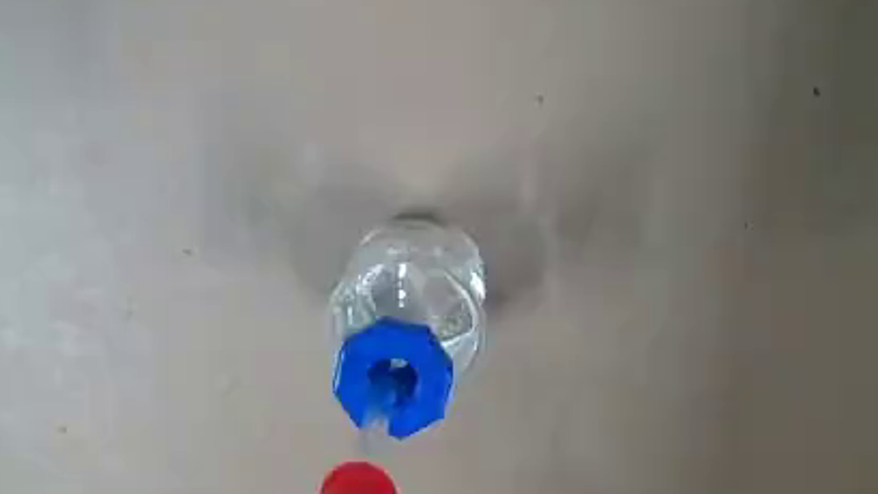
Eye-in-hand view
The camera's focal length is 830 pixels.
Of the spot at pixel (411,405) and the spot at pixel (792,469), the spot at pixel (792,469) is lower.
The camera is 328 millimeters above the table.
